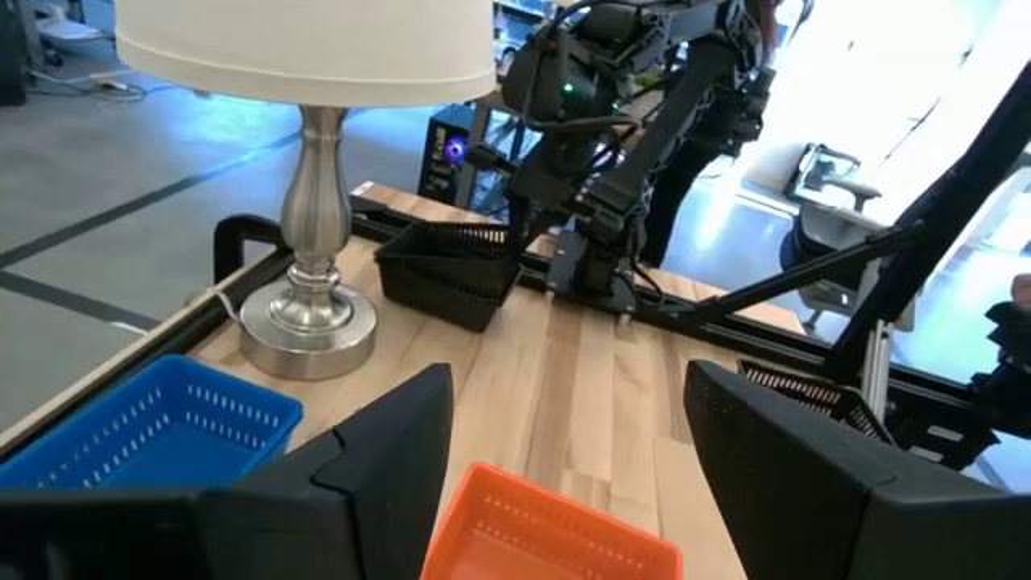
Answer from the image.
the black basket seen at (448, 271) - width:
16.1 centimeters
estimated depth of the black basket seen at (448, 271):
60.3 centimeters
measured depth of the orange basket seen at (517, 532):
37.8 centimeters
